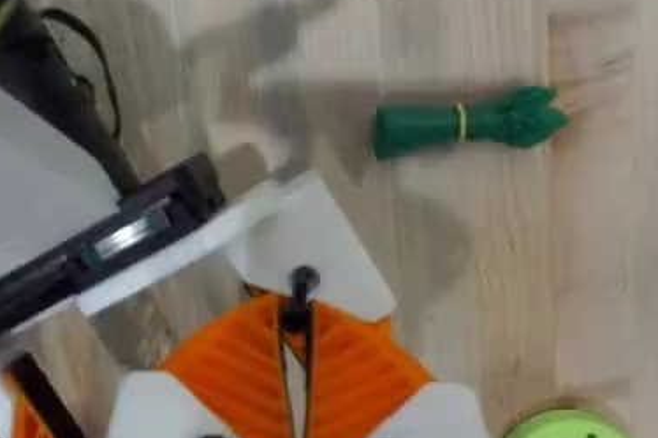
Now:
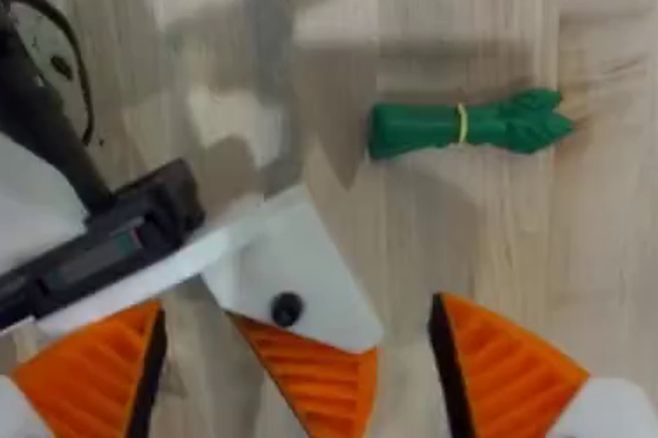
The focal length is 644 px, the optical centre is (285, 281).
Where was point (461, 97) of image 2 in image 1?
[460, 97]
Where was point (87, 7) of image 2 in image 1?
[106, 28]
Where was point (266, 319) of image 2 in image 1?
[285, 290]
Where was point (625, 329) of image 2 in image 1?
[629, 315]
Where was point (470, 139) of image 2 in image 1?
[470, 135]
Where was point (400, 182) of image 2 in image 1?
[405, 179]
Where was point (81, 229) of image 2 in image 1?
[114, 209]
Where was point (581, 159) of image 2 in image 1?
[577, 151]
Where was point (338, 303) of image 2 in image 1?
[350, 271]
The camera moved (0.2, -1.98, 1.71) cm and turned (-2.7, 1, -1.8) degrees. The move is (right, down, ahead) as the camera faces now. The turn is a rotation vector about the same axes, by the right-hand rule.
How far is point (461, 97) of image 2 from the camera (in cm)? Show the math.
Match in image 1: (460, 97)
Lens distortion: small
Without the rotation = (460, 97) rotated by (2.7, -1, 1.8) degrees = (457, 70)
Disparity in y = 70 − 97 = -27 px
Pixels from centre = 70 − 281 = -211 px
Depth = (focal length × move down − pixels from centre × move ahead) / disparity = (644 × (-1.98) − (-211) × 1.71) / (-27) = (-1275.12 − (-360.81)) / (-27) = -914.31 / (-27) = 33.9 cm
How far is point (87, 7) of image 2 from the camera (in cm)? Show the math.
Match in image 1: (106, 28)
Lens distortion: small
Without the rotation = (106, 28) rotated by (2.7, -1, 1.8) degrees = (99, -15)
Disparity in y = -15 − 7 = -22 px
Pixels from centre = -15 − 281 = -296 px
Depth = (focal length × move down − pixels from centre × move ahead) / disparity = (644 × (-1.98) − (-296) × 1.71) / (-22) = (-1275.12 − (-506.16)) / (-22) = -768.96 / (-22) = 35.0 cm
